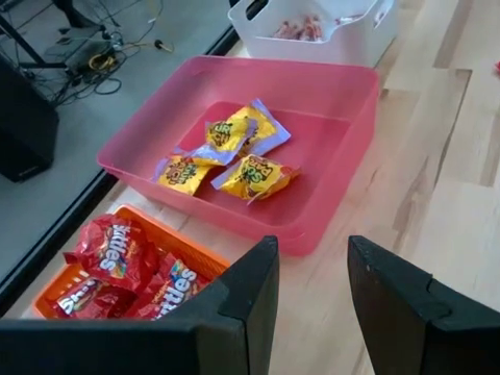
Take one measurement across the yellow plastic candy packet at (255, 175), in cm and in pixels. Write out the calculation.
True size ≈ 4.5 cm
Opposite edges: (246, 200), (262, 157)
Apparent size = √((262 − 246)² + (200 − 157)²) = 46 px
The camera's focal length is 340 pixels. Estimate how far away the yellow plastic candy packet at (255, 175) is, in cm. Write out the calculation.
Depth = focal length × true size / apparent size = 340 × 4.5 / 46 = 33.3 cm
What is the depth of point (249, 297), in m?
0.066
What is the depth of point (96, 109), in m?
2.404
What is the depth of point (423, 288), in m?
0.070
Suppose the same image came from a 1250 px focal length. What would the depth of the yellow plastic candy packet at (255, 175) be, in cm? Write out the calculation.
Depth = focal length × true size / apparent size = 1250 × 4.5 / 46 = 122.3 cm
